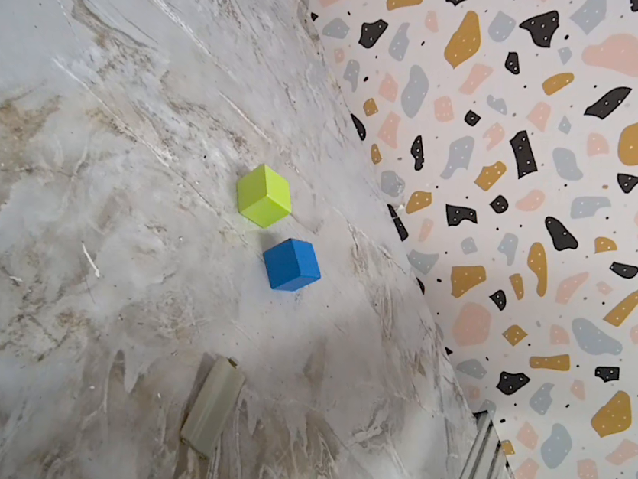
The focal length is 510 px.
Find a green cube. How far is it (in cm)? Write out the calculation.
Location: (264, 197)
Edges: (241, 213), (287, 181)
Span in the image = √((287 - 241)² + (213 - 181)²) = 56 px
Actual span ≈ 4.3 cm
Distance from the camera = focal length × actual span / span in the image = 510 × 4.3 / 56 = 39.2 cm
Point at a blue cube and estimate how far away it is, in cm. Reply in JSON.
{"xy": [289, 258], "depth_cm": 39.5}
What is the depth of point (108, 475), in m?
0.244
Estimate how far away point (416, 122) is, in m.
0.718
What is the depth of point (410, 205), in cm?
74.4
